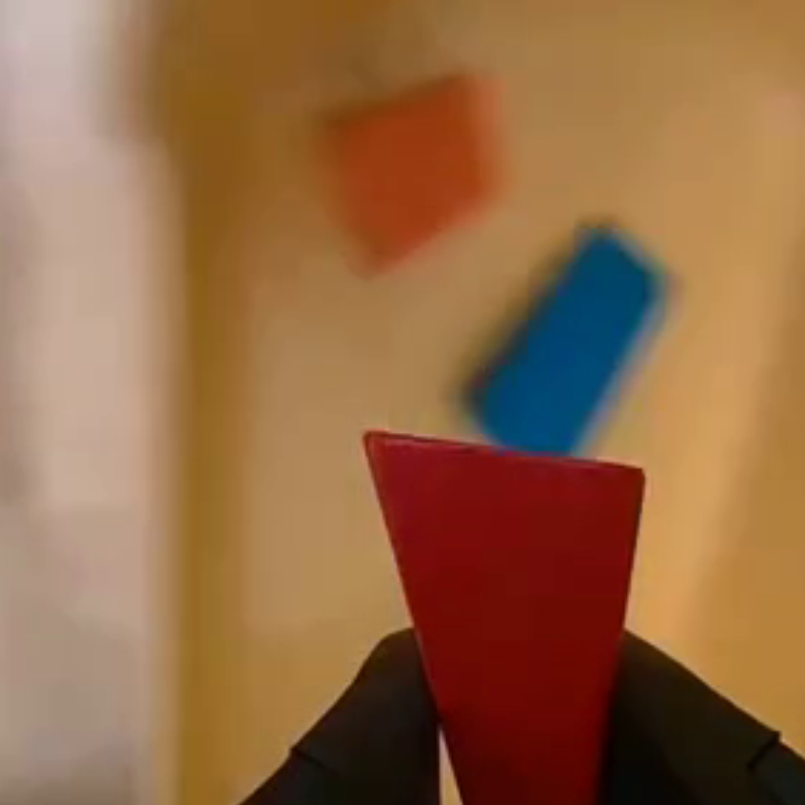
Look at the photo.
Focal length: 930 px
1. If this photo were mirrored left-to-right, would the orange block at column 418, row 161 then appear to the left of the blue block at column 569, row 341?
No
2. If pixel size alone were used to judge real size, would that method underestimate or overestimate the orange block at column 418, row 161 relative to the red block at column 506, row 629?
Underestimate
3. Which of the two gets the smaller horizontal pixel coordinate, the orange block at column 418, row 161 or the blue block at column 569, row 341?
The orange block
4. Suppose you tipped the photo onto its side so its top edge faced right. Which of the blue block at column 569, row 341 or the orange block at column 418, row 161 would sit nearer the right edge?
The orange block
